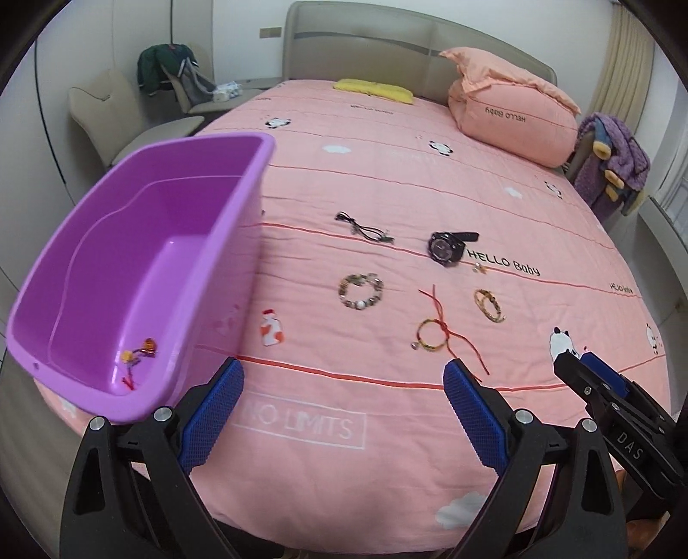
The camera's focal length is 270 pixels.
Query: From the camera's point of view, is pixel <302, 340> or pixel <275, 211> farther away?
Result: Pixel <275, 211>.
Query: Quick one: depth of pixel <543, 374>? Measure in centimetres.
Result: 32.2 centimetres.
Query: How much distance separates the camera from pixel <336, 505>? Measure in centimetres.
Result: 21.2 centimetres.
